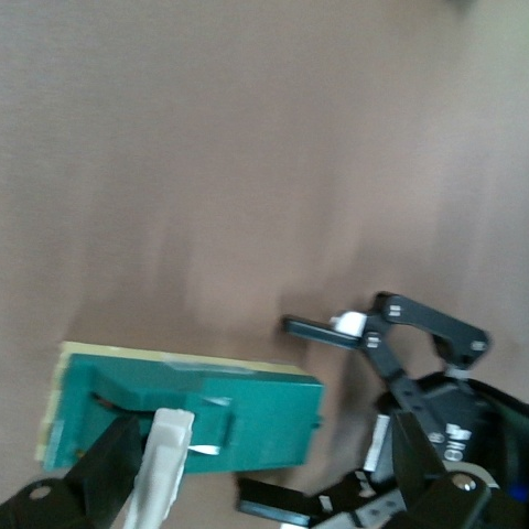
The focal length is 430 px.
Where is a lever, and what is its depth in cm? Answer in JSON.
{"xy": [162, 475], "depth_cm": 12.9}
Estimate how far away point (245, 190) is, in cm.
21.0
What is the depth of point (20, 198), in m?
0.162
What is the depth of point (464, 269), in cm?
30.4
